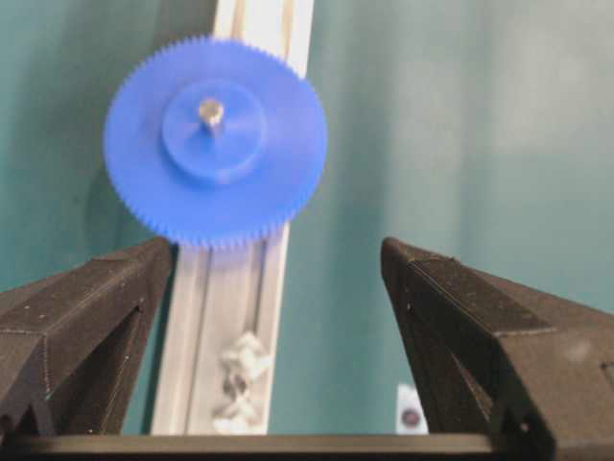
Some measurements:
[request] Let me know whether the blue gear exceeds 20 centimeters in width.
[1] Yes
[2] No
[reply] 2
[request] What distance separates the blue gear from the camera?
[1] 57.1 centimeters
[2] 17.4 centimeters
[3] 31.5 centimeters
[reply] 3
